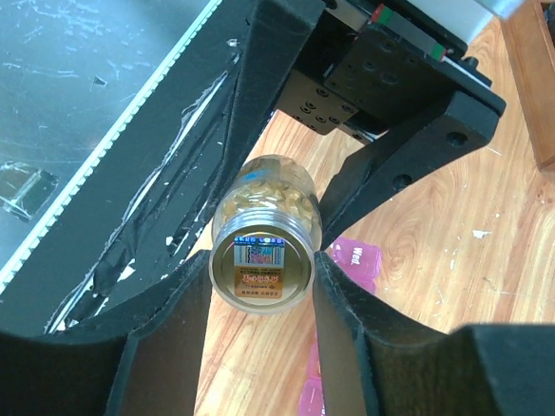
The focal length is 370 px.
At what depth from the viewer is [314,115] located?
203 millimetres

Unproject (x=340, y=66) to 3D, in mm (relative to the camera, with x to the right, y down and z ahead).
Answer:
(26, -58, 153)

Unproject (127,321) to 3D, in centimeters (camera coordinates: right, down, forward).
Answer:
(-3.2, 2.5, 8.0)

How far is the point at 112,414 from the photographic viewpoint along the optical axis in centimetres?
6.3

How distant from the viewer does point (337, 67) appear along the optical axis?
15.5cm

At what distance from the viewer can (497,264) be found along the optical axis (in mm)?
330

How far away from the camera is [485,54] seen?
16.27 inches

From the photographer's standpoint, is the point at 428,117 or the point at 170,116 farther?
the point at 170,116

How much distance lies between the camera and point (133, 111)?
360 mm

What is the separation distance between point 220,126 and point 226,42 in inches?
4.01

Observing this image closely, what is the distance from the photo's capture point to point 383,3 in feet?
0.425

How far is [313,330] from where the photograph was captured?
0.992ft

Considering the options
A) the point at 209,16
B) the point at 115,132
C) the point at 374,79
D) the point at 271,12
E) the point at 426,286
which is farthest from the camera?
the point at 209,16

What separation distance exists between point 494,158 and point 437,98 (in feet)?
0.899

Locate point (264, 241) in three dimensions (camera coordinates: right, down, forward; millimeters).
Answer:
(-5, 12, 135)

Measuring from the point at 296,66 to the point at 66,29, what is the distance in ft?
1.118

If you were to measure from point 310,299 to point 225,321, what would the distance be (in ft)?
0.237

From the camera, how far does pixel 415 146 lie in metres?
0.148

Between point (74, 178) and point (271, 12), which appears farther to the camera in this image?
point (74, 178)

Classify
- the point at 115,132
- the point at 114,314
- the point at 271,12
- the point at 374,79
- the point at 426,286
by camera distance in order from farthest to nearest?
the point at 115,132, the point at 426,286, the point at 374,79, the point at 271,12, the point at 114,314

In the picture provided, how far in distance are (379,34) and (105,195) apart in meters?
0.281

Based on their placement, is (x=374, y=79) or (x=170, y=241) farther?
(x=170, y=241)

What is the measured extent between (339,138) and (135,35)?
0.792ft
